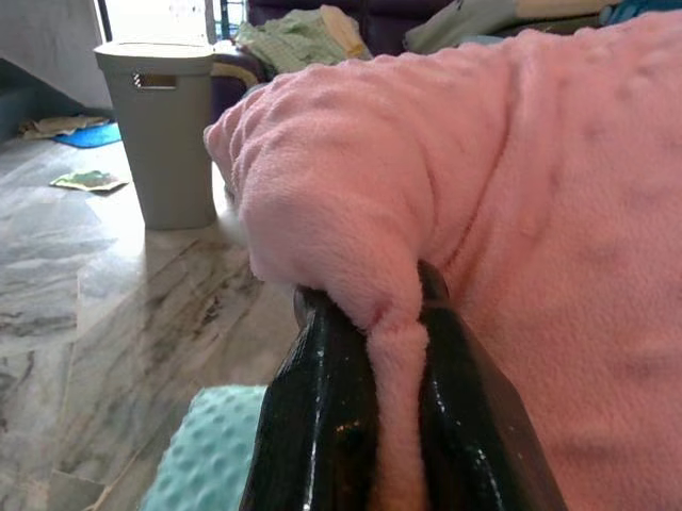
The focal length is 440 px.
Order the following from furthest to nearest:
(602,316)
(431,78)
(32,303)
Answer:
1. (32,303)
2. (431,78)
3. (602,316)

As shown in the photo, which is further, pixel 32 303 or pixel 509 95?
pixel 32 303

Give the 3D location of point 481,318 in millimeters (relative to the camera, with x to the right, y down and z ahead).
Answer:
(29, 14, 96)

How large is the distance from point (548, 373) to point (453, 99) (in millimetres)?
76

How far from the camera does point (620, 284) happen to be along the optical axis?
92 millimetres

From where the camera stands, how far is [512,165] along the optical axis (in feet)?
0.371

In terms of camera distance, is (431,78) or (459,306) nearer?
(459,306)

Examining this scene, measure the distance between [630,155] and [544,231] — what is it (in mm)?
36

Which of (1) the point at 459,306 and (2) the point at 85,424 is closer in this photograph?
(1) the point at 459,306

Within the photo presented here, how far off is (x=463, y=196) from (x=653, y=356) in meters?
0.050

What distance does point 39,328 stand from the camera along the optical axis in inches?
39.46

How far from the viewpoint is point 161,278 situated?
47.32 inches

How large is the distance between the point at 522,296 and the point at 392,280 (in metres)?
0.044

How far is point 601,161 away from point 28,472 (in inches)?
37.59

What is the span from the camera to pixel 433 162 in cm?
9.9

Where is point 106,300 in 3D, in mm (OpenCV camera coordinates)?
(-620, 116, 1104)

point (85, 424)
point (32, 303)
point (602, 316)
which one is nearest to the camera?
point (602, 316)

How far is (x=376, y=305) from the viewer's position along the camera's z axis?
0.217 ft

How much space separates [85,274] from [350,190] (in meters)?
1.335

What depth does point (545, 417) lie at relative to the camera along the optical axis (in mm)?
81

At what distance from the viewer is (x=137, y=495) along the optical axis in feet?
2.331

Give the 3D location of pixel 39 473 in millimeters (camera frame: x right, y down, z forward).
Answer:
(-523, 369, 733)

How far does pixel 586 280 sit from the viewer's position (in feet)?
0.309
